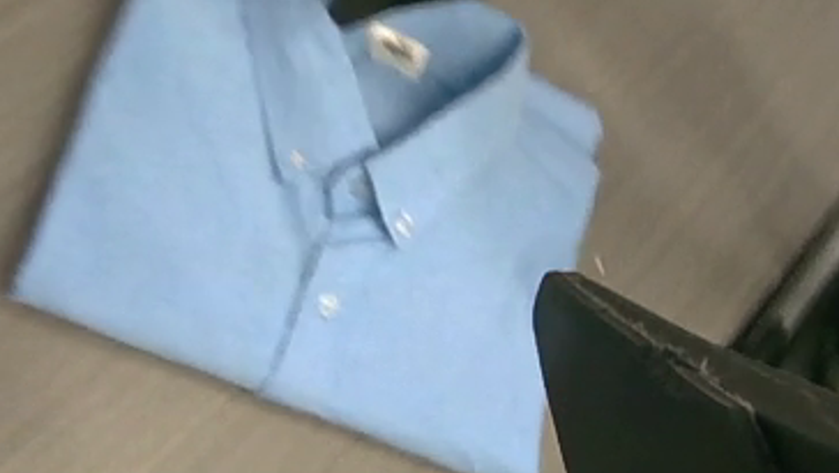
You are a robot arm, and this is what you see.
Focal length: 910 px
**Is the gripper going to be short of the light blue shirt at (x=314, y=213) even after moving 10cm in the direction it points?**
yes

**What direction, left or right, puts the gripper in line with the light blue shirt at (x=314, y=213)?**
right

